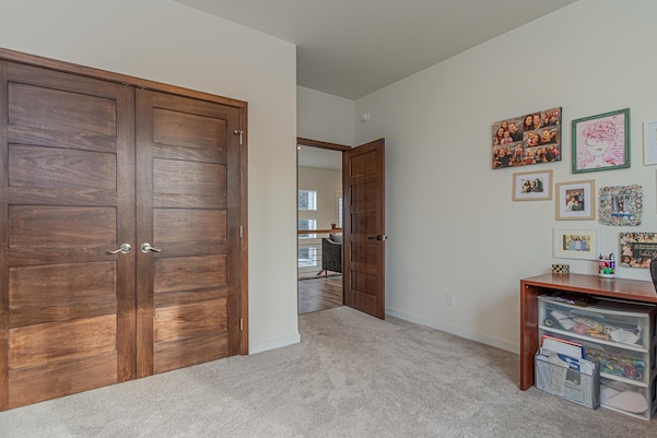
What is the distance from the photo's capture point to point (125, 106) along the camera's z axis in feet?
7.45

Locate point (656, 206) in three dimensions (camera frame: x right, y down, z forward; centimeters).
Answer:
(209, -8, 212)

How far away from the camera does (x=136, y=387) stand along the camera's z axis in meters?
2.18

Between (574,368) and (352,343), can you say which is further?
(352,343)

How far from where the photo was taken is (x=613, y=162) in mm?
2289

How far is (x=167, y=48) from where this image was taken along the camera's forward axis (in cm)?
247

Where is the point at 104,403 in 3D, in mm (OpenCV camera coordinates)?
(-1366, 1127, 1981)

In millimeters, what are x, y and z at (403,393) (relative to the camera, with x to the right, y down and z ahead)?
(484, 1126, 2103)

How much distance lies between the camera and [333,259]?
22.2ft

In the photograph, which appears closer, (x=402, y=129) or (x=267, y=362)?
(x=267, y=362)

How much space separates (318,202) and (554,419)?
7.74 metres

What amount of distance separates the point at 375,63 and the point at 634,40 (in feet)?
6.64

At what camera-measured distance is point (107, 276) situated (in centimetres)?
221

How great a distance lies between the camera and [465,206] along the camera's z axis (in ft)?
10.5

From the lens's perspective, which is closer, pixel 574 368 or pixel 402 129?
pixel 574 368

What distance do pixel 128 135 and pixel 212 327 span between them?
1549 mm

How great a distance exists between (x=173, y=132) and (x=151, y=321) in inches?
54.7

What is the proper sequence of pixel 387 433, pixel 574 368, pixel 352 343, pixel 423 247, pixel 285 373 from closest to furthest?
1. pixel 387 433
2. pixel 574 368
3. pixel 285 373
4. pixel 352 343
5. pixel 423 247

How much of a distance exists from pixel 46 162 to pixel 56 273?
27.3 inches

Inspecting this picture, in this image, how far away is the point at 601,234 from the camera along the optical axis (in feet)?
7.69

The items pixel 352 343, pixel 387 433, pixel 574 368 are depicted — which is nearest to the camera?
pixel 387 433

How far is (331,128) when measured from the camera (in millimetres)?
4283

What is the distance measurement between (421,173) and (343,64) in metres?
1.41
